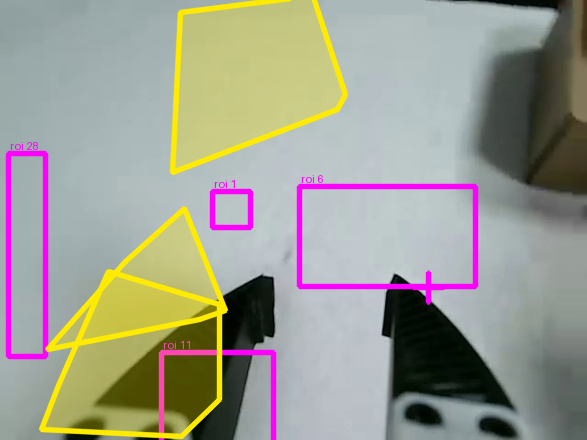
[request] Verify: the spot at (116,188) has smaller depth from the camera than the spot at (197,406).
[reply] no
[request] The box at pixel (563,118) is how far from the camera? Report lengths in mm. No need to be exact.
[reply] 223 millimetres
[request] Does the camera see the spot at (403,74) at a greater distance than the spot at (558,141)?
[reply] yes
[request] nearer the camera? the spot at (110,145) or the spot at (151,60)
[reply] the spot at (110,145)
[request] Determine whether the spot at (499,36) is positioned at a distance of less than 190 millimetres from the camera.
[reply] no
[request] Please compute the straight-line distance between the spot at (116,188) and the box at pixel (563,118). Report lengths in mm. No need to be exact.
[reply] 256 millimetres
